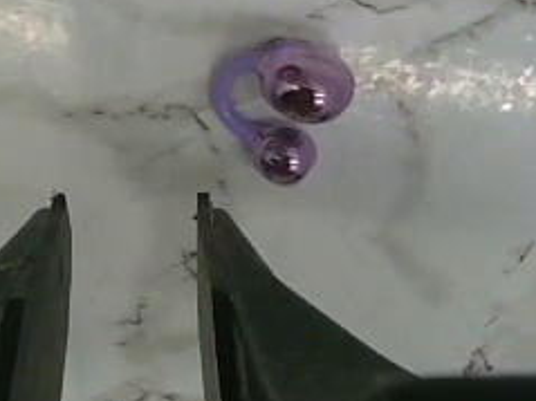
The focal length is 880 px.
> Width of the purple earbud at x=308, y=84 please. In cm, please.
Approximately 2.2 centimetres.
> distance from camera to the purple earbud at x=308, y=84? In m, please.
Around 0.178 metres.
